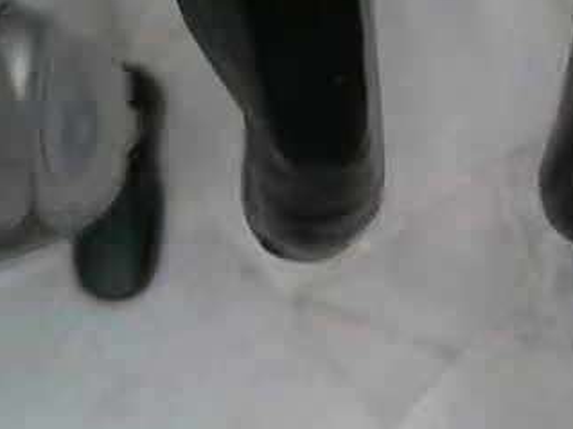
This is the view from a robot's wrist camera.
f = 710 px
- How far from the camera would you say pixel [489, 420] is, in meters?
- 0.573 m
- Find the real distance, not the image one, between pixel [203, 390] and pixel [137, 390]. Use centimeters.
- 5.2 cm
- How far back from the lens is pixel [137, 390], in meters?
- 0.589 m
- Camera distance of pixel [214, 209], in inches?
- 23.8 in
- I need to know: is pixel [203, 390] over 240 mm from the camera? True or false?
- True
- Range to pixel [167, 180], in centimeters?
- 60.7 cm
